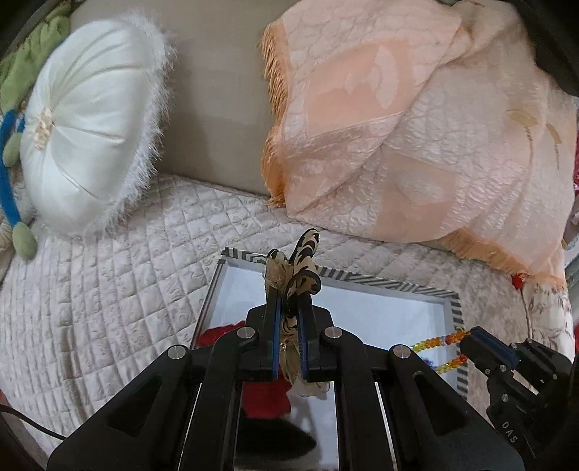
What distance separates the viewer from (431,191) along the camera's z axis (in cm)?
25.3

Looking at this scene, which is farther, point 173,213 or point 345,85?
point 173,213

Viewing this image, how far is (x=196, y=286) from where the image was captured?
25.3 centimetres

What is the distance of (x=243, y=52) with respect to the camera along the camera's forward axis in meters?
0.223

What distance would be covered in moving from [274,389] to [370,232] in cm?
24.9

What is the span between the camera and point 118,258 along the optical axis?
0.819ft

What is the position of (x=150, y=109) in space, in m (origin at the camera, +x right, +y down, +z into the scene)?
(-0.172, -0.162, 0.210)

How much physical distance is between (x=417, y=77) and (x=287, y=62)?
0.524 ft

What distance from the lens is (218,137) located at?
318 mm

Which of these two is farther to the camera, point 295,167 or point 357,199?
point 357,199

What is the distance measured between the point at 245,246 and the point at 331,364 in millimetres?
244

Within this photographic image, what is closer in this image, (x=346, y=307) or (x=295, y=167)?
(x=346, y=307)

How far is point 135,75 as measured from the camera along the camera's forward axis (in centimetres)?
17.3

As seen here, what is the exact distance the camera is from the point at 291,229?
329 mm

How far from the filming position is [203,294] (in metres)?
0.248

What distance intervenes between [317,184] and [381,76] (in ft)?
0.542

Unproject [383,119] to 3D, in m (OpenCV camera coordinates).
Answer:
(0.110, -0.134, 0.212)

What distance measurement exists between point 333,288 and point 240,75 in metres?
0.314

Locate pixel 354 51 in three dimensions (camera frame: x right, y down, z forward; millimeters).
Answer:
(76, -210, 179)

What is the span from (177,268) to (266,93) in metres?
0.261

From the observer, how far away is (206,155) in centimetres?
34.6

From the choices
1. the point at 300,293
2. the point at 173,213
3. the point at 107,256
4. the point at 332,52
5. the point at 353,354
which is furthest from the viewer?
the point at 173,213

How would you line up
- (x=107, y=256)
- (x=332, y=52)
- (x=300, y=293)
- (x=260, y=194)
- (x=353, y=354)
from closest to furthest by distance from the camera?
(x=353, y=354) → (x=300, y=293) → (x=332, y=52) → (x=107, y=256) → (x=260, y=194)
